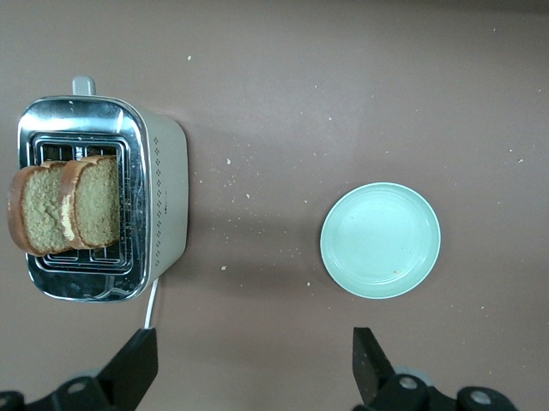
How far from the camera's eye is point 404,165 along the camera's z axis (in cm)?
55.4

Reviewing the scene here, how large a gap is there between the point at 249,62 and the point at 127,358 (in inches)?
19.94

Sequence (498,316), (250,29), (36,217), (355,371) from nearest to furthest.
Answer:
(355,371) < (36,217) < (250,29) < (498,316)

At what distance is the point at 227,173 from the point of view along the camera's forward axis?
1.843 ft

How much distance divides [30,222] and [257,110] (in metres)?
0.350

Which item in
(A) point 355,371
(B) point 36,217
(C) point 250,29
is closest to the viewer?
(A) point 355,371

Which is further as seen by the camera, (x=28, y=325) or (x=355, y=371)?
(x=28, y=325)

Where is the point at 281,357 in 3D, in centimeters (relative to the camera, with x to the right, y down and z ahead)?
(0.8, 27.4, 61.0)

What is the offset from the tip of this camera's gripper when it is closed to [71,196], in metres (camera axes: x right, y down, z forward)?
(-0.200, -0.075, 0.173)

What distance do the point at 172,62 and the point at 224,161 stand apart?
0.586ft

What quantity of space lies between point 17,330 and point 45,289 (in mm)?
314

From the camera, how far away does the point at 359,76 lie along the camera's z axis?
534mm

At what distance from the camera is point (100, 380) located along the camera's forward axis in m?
0.113

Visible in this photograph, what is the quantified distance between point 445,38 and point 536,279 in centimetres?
44.2

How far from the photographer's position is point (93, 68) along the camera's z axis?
54.1 cm

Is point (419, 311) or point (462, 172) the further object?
point (419, 311)

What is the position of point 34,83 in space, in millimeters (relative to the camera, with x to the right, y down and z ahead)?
(-402, -209, 546)

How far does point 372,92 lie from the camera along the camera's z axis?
1.764 ft

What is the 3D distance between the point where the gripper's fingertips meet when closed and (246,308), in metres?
0.450

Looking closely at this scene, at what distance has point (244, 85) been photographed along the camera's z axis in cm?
54.0

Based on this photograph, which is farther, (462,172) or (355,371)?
(462,172)

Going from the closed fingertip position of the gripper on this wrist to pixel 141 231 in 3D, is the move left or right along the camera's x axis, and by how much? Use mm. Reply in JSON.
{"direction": "left", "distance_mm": 151}

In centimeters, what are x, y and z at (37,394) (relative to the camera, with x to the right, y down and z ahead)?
(-45.8, 35.4, 63.1)

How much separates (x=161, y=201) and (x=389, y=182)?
0.364 m

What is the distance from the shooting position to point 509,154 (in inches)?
21.57

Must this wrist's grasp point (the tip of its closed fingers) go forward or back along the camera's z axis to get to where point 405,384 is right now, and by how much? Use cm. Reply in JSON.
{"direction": "back", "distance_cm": 6.2}

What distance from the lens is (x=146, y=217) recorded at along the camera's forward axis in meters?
0.394
